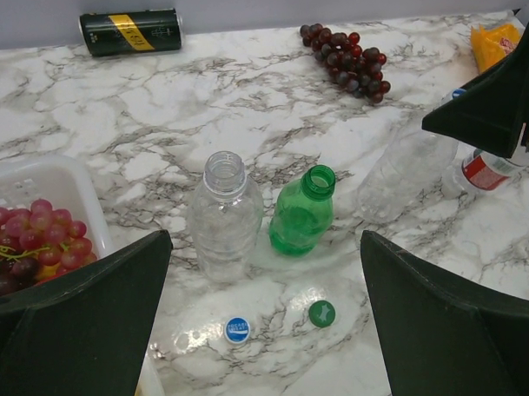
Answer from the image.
After img = np.fliplr(img), which side of the blue cap at pixel column 236, row 328 is the green cap at pixel column 321, row 311 on, right or left?

left

In the camera image, which way does the gripper travel when it goes straight from the green cap at pixel column 321, row 311 over to the blue cap at pixel column 236, row 328: left or right?

left

